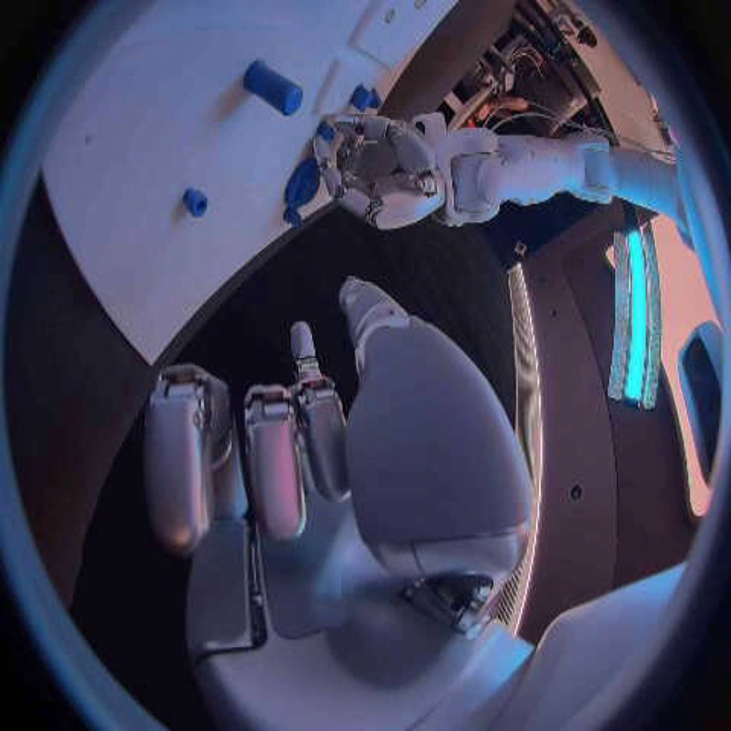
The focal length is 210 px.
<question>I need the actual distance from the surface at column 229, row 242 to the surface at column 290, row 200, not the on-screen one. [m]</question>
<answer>0.089 m</answer>
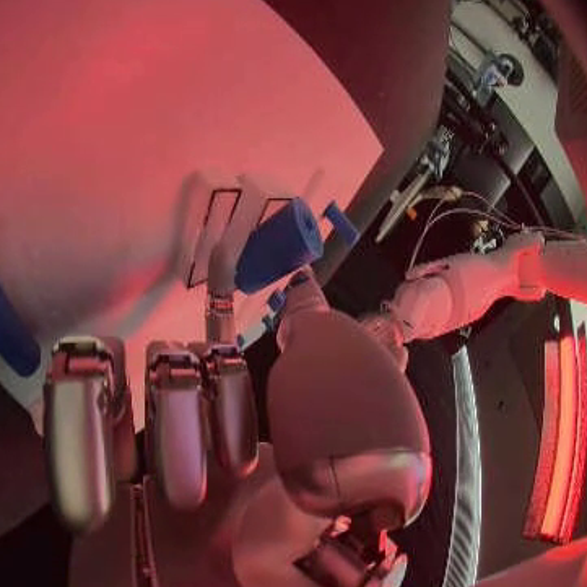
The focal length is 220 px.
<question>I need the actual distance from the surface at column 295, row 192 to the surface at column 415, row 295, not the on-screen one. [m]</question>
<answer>0.303 m</answer>
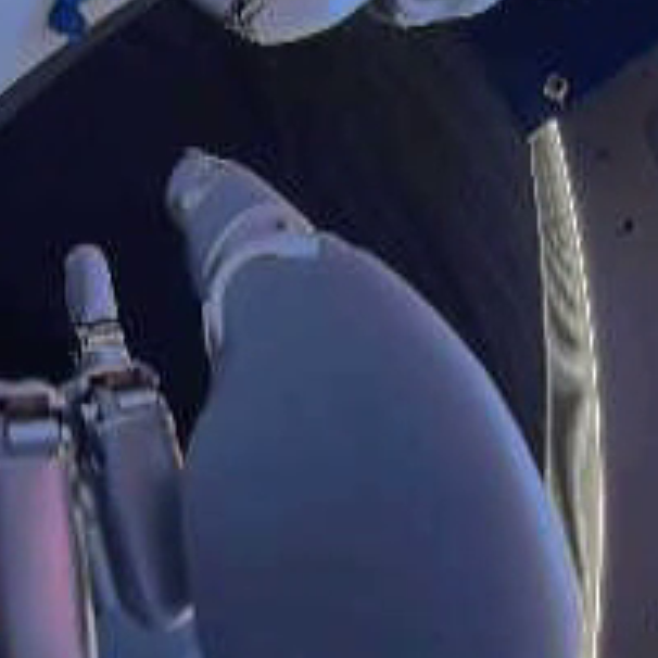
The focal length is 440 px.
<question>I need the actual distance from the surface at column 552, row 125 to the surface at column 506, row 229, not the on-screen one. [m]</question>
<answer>1.017 m</answer>
